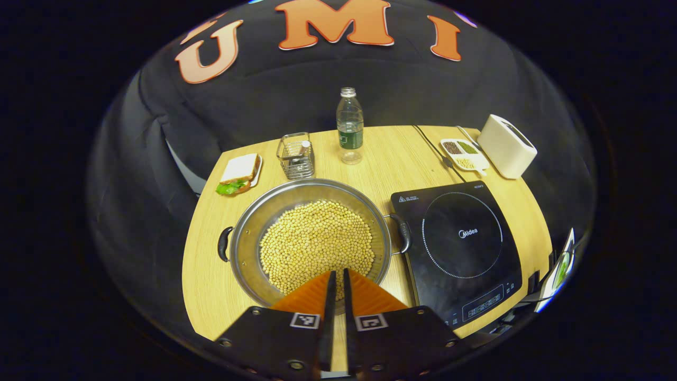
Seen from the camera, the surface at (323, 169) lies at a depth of 436 millimeters.
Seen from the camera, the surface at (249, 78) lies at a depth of 376 millimeters.
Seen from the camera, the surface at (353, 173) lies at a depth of 415 millimeters.
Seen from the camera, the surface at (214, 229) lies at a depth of 358 millimeters.
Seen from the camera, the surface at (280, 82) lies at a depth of 423 millimeters.
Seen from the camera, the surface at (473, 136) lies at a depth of 530 millimeters.
